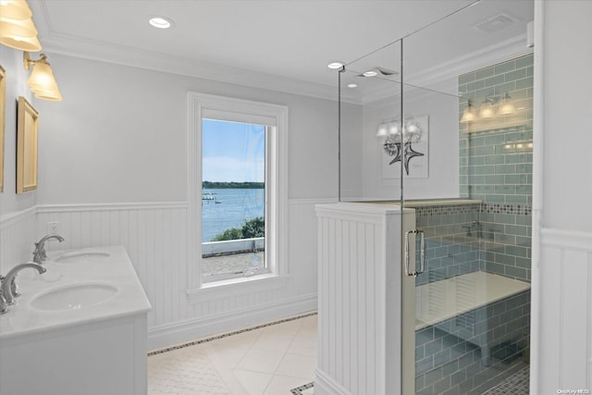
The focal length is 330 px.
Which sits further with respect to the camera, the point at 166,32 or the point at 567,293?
the point at 166,32

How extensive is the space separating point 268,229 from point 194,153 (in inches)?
45.4

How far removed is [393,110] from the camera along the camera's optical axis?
184 cm

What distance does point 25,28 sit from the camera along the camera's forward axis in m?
1.07

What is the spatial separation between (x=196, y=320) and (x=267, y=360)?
830 mm

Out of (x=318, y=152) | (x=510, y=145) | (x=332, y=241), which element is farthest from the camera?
(x=318, y=152)

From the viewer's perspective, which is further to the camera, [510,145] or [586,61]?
[510,145]

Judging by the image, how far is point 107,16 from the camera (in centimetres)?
220

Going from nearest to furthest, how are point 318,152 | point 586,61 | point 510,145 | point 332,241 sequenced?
1. point 586,61
2. point 510,145
3. point 332,241
4. point 318,152

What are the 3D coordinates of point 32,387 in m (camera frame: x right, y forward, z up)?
(-0.86, 1.08, -0.62)

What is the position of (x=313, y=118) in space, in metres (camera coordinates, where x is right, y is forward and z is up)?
(0.20, 3.78, 0.90)

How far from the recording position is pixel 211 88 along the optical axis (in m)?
3.15

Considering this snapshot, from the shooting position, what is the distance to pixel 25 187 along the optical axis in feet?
6.56

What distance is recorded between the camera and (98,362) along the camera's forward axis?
1180 mm

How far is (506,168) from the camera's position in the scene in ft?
4.57

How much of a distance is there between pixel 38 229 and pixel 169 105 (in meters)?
1.41

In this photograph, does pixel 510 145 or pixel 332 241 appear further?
pixel 332 241

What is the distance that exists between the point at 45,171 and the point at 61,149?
201 mm

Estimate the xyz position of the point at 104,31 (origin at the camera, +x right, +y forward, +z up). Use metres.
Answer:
(-1.40, 2.42, 1.21)

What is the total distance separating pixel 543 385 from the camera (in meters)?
1.16

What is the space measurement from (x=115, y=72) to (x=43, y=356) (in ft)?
7.74

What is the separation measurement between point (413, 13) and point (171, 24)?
5.32 feet

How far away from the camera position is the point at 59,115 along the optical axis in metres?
2.55
